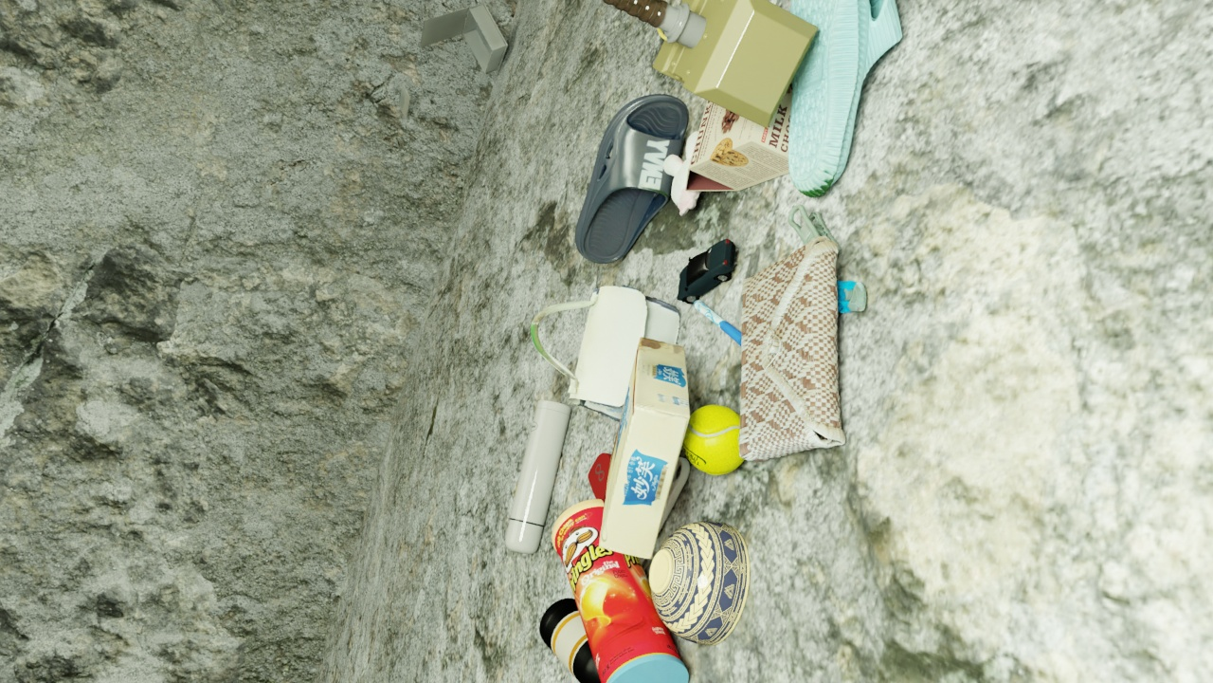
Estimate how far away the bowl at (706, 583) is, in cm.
80.9
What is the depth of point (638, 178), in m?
1.173
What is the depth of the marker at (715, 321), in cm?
95.7
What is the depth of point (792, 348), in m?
0.749
